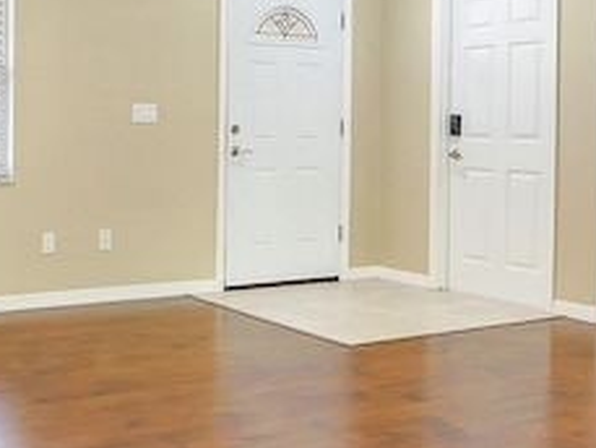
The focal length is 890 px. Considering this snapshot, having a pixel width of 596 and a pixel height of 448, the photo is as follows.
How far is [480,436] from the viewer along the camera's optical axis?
3358 millimetres

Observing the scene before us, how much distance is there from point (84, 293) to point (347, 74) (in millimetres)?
2443

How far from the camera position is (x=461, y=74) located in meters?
6.05

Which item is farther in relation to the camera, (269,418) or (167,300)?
(167,300)

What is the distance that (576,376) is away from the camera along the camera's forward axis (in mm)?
4225

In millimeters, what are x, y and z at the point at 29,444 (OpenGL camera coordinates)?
(-904, -740, -2952)

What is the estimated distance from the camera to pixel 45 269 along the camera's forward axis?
16.6 feet

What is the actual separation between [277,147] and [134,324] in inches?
70.9

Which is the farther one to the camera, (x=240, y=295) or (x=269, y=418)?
(x=240, y=295)

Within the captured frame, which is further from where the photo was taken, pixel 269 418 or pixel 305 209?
pixel 305 209

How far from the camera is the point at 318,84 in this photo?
20.3 feet

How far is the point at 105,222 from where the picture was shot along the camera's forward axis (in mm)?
5294

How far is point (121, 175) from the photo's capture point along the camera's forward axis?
5330 mm

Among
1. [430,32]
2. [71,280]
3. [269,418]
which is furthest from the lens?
[430,32]

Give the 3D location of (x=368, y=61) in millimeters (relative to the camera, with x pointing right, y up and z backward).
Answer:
(480, 1171, -6452)

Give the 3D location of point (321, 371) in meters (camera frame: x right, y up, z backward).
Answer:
(0.08, -0.64, -4.09)

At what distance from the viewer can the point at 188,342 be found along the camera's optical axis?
4.48 m

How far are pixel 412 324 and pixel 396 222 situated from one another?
149 centimetres

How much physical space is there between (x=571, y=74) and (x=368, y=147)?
1576mm

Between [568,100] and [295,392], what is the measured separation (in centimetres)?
266

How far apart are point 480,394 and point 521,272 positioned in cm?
204

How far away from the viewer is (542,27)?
5.52m

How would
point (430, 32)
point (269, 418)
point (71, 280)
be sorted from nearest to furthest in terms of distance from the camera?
point (269, 418) → point (71, 280) → point (430, 32)
